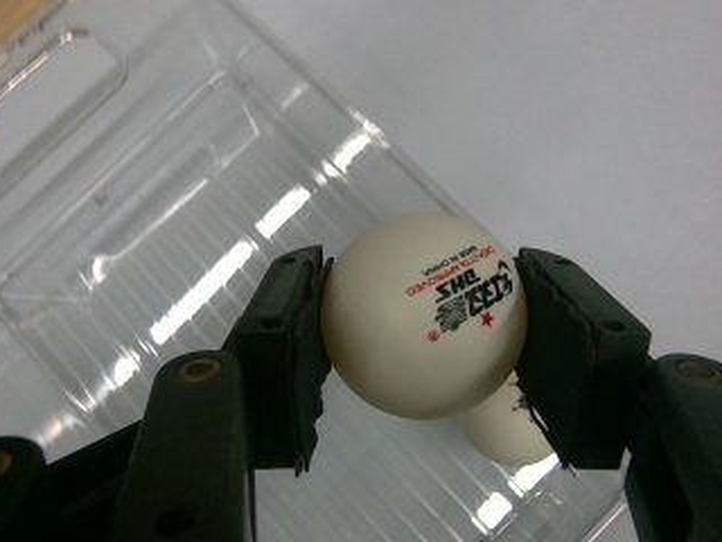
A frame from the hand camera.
<question>how far away is point 183,260 from the camera in this shot
In inches, please.</question>
<answer>8.5</answer>
<question>What depth does the camera see point 23,179 at (inches)?</question>
<answer>8.9</answer>
<question>Depth reading at point 576,120 (inches)?</question>
<answer>8.2</answer>
<question>Does the gap between the lens and point 411,486 exceed 3.6 inches?</question>
<answer>yes</answer>
<question>Need depth of point 71,59 from the camera. In inches, please.</question>
<answer>9.0</answer>
